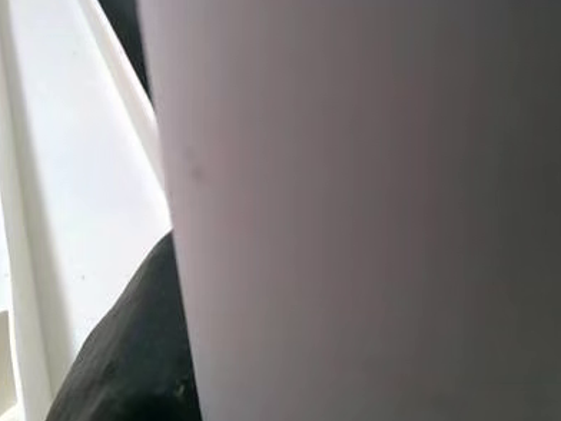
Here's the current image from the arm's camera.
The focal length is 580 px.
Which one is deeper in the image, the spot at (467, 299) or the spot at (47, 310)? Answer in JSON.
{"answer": "spot at (47, 310)"}
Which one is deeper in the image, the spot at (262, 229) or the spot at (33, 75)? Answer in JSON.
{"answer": "spot at (33, 75)"}
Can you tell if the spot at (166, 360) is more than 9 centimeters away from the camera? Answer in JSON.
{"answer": false}
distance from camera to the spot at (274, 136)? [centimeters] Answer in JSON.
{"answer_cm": 5.0}
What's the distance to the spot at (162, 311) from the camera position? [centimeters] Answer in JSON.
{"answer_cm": 6.6}
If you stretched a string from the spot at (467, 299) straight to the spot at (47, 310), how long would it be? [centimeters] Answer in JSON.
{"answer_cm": 14.2}
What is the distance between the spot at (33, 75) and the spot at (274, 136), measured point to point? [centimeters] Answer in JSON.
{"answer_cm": 26.4}
